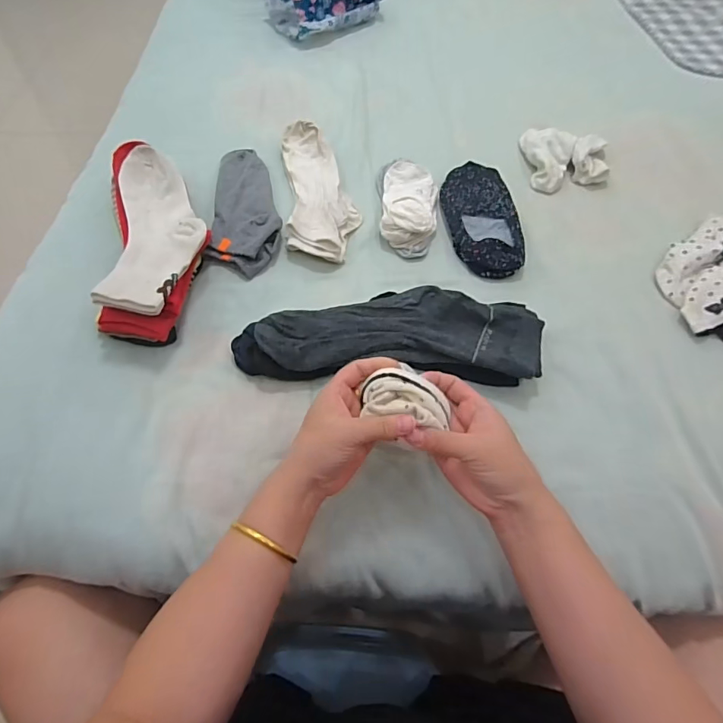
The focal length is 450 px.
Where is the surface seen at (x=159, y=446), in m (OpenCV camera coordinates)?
(-0.192, 0.078, 0.407)

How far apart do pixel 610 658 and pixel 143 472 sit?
37.3 centimetres

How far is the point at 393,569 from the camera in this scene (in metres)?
0.400

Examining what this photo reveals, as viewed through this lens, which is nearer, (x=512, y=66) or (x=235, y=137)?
(x=235, y=137)

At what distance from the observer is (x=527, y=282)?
1.851 ft

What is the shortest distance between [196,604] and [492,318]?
376 mm

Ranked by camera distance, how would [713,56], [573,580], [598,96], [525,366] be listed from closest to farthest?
1. [573,580]
2. [525,366]
3. [598,96]
4. [713,56]

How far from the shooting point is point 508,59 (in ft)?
2.662

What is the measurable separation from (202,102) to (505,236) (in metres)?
0.547

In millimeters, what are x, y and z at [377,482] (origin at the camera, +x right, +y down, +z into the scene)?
(11, 108, 423)

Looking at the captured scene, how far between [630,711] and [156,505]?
1.186ft

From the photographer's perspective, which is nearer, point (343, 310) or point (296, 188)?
point (343, 310)

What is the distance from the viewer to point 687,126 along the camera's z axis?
753mm

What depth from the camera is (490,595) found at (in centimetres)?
41.1

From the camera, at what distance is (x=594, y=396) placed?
0.494 metres

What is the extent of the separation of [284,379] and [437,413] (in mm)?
167

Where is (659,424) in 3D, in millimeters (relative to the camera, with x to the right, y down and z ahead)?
(290, 59, 488)

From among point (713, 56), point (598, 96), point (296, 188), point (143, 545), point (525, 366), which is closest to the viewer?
point (143, 545)

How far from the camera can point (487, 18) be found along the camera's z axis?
892 millimetres

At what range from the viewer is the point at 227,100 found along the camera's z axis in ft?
2.318

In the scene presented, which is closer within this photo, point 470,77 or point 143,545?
point 143,545

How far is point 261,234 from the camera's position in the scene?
0.535 meters

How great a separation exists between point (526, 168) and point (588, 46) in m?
0.391
